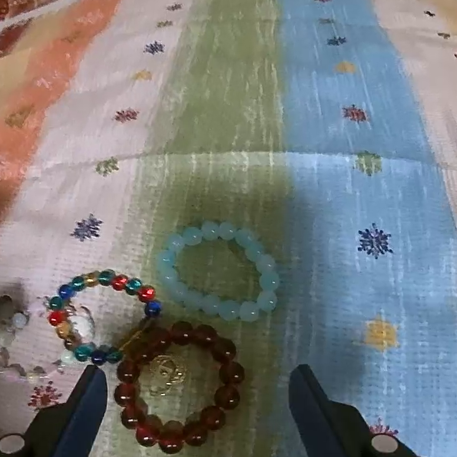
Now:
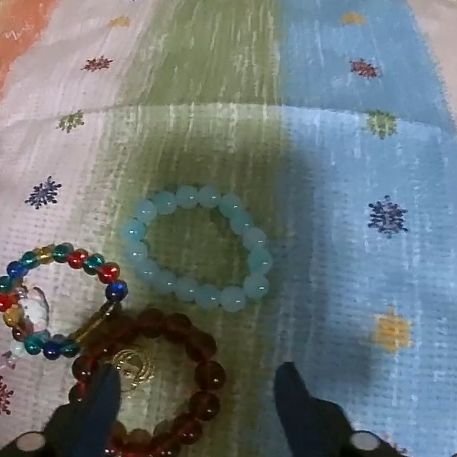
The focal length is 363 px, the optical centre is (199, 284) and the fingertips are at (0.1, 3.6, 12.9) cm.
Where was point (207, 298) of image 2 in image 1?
[228, 312]
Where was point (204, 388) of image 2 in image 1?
[227, 383]
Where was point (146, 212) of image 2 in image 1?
[176, 244]
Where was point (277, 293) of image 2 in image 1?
[284, 306]
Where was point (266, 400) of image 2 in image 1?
[278, 391]
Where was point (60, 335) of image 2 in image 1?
[105, 345]
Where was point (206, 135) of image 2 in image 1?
[223, 179]
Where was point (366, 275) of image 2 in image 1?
[357, 289]
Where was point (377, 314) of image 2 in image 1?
[368, 320]
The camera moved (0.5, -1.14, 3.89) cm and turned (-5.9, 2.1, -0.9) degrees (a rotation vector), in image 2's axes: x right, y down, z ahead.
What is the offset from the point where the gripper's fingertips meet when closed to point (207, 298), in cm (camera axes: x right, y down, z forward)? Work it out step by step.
In image 1: (228, 312)
Lens distortion: small
Corrected for the turn = (228, 312) rotated by (5.9, -2.1, 0.9) degrees = (214, 275)
Disparity in y = 275 − 298 = -23 px
Pixels from centre = 275 − 284 = -9 px
Depth = (focal length × move down − pixels from centre × move ahead) / disparity = (363 × (-1.14) − (-9) × 3.89) / (-23) = (-413.82 − (-35.01)) / (-23) = -378.81 / (-23) = 16.5 cm
Right of the camera = (x − centre x) × depth / focal length = (207 − 199) × 16.5 / 363 = 0.4 cm
Down from the camera = (y − centre y) × depth / focal length = (298 − 284) × 16.5 / 363 = 0.6 cm
From the fingertips = (right, down, depth) − fingertips = (0.4, 0.6, 16.5) − (0.1, 3.6, 12.9) = (0.3, -3.0, 3.6) cm
Between the fingers? no
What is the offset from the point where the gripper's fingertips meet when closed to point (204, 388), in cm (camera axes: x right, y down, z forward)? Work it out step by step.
In image 1: (227, 383)
Lens distortion: small
Corrected for the turn = (227, 383) rotated by (5.9, -2.1, 0.9) degrees = (212, 344)
Disparity in y = 344 − 388 = -44 px
Pixels from centre = 344 − 284 = 60 px
Depth = (focal length × move down − pixels from centre × move ahead) / disparity = (363 × (-1.14) − 60 × 3.89) / (-44) = (-413.82 − 233.4) / (-44) = -647.22 / (-44) = 14.7 cm
Right of the camera ≈ 0.2 cm
Down from the camera ≈ 4.4 cm
From the fingertips = (right, down, depth) − fingertips = (0.2, 4.4, 14.7) − (0.1, 3.6, 12.9) = (0.1, 0.8, 1.8) cm
Between the fingers? no
